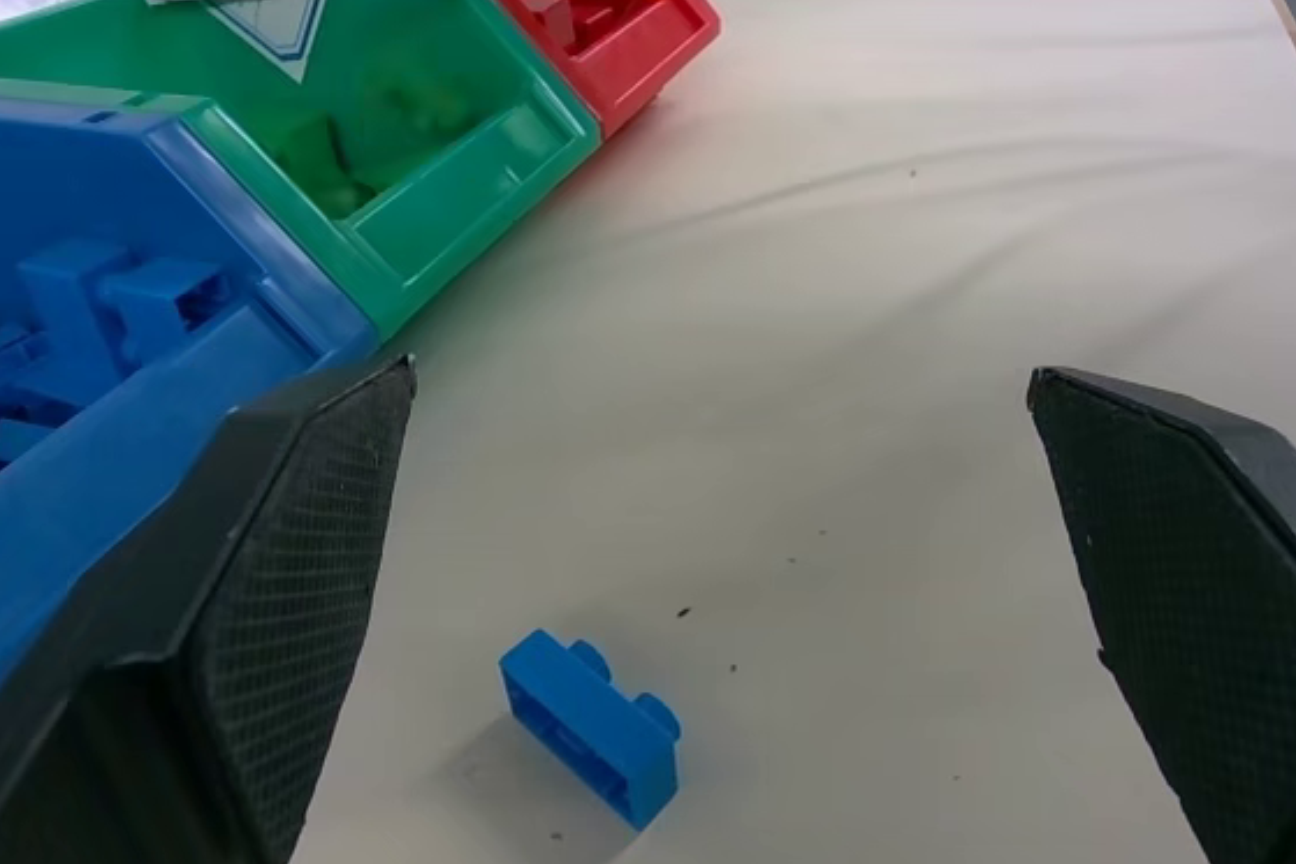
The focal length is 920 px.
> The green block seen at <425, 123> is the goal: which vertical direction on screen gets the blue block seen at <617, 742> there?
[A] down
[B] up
[B]
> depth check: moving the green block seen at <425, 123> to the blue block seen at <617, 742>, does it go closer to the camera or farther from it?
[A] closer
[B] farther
[A]
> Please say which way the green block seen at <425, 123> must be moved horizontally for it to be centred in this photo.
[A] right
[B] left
[A]
